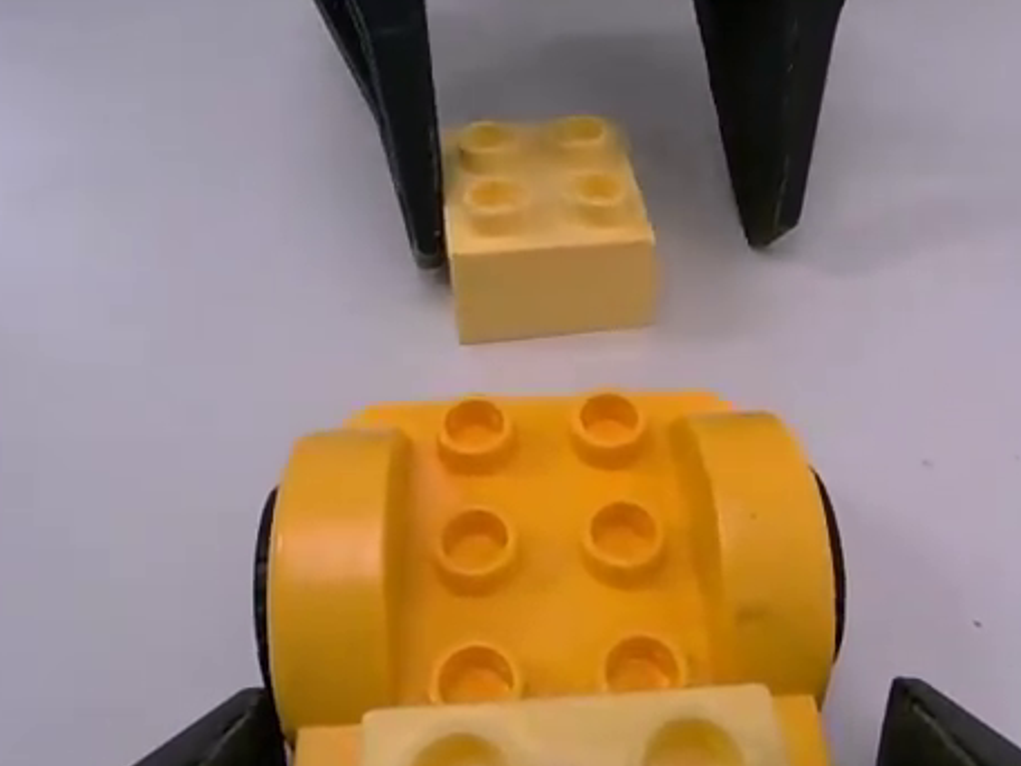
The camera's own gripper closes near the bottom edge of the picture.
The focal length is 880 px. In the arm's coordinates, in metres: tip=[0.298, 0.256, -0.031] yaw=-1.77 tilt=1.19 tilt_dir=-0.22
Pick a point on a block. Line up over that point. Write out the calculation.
Block: at (547, 227)
Going straight down, the gripper lands at: (584, 733)
Gap right in the image ~ -0.005 m
Gap up in the image ~ 0.077 m
Image right, in the arm's axes = (cos(yaw), sin(yaw)) = (cos(-1.77), sin(-1.77)) = (-0.198, -0.980)
Image up, in the arm's axes = (-sin(yaw), cos(yaw)) = (0.980, -0.198)
Move = gap right * image right + gap up * image up = -0.005 * (-0.198, -0.980) + 0.077 * (0.980, -0.198) = (0.076, -0.010) m
New position = tip + move = (0.298, 0.256) + (0.076, -0.010) = (0.374, 0.246) m
Length of the move = sqrt(0.076**2 + (-0.010)**2) = 0.077 m
Lined up before moving (within 0.02 m)? 0.077 >= 0.02, so no
